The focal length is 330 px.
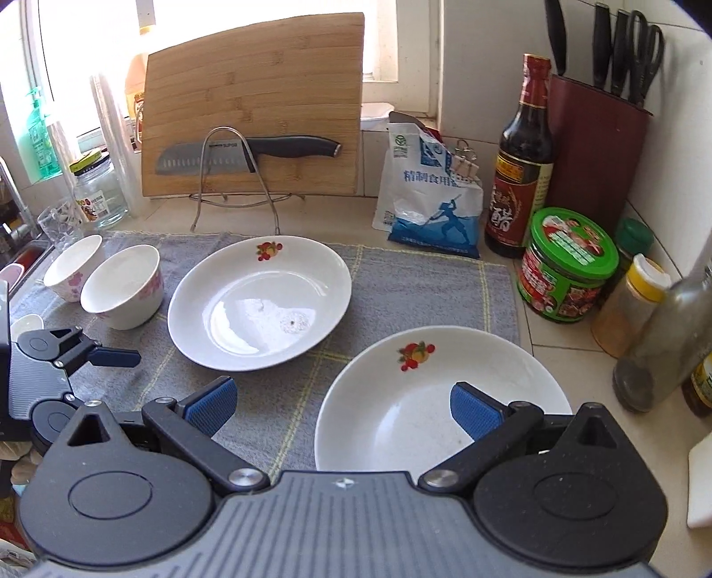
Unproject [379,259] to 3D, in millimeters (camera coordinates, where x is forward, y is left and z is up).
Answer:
(381, -41, 52)

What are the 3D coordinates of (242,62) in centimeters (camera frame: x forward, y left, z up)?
(34.7, 13.8, 33.0)

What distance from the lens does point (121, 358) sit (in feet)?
0.847

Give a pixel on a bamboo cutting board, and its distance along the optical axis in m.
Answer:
(254, 106), 0.371 m

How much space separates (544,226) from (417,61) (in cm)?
33.5

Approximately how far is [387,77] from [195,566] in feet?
1.943

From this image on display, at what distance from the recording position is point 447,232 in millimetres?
365

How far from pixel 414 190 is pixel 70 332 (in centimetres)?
39.5

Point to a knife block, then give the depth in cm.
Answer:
[596, 147], 25.4 cm

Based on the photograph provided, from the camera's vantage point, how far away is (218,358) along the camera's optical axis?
0.273 meters

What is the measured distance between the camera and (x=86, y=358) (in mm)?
220

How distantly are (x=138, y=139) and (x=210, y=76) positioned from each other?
230 mm

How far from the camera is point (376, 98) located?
46.9 centimetres

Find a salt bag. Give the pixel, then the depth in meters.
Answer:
(428, 199), 0.365 meters

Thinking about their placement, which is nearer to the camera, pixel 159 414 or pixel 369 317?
pixel 159 414

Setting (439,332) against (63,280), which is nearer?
(439,332)

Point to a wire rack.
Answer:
(275,210)

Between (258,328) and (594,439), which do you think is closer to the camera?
(594,439)

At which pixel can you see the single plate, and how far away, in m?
[259,302], 0.339 m

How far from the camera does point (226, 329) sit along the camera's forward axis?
315 millimetres

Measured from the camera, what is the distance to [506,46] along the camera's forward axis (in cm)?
28.3

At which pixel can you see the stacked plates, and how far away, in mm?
(423, 401), 248 mm

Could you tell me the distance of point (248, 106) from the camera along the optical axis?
372 mm
